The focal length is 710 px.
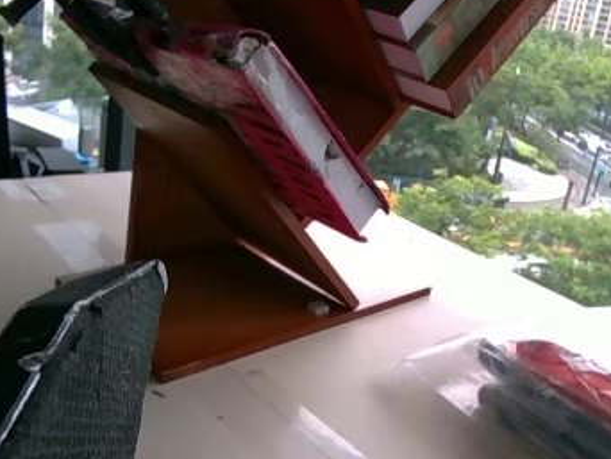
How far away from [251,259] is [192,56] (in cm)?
26.9

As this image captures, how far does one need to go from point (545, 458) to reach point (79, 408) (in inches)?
14.34

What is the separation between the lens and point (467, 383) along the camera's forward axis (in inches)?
17.91

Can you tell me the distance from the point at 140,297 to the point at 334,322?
1.442 ft

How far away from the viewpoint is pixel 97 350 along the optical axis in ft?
0.264

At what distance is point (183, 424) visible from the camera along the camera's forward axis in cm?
41.9

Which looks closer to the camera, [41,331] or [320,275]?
[41,331]

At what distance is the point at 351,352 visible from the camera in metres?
0.500

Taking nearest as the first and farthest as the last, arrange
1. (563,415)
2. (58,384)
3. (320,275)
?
(58,384) → (563,415) → (320,275)

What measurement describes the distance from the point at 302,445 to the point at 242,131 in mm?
183

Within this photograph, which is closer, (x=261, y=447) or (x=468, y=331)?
(x=261, y=447)

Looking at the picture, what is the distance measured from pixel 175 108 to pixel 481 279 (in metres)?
0.336

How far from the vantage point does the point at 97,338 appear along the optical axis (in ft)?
0.264

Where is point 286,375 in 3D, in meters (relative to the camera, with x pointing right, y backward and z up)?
(-0.012, -0.468, -0.096)

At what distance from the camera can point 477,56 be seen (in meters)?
0.435

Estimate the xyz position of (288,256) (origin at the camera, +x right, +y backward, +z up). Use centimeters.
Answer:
(-1.2, -53.9, -2.0)

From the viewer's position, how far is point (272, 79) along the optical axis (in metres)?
0.344

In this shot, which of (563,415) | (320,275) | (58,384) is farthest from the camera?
(320,275)

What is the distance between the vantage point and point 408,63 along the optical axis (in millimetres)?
440

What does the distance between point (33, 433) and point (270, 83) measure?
291 millimetres

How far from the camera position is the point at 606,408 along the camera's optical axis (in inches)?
14.24

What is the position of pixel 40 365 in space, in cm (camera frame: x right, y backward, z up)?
(-2.5, -7.0, -1.3)

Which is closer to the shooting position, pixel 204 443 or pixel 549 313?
pixel 204 443
